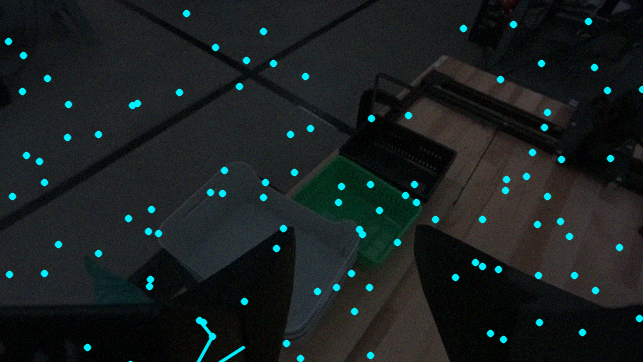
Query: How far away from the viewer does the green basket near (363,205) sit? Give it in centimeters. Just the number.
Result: 53.1
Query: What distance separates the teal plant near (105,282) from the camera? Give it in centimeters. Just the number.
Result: 28.4
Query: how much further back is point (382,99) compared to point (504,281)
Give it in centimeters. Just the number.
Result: 65.3
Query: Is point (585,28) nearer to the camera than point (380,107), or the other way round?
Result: point (380,107)
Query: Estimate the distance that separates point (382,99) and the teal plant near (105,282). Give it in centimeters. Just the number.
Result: 60.6
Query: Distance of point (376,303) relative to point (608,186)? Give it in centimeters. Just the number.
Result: 54.4
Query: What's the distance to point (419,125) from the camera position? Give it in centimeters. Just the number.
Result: 72.3
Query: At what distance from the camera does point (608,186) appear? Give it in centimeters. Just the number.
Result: 63.0
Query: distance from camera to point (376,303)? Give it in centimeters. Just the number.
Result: 44.1
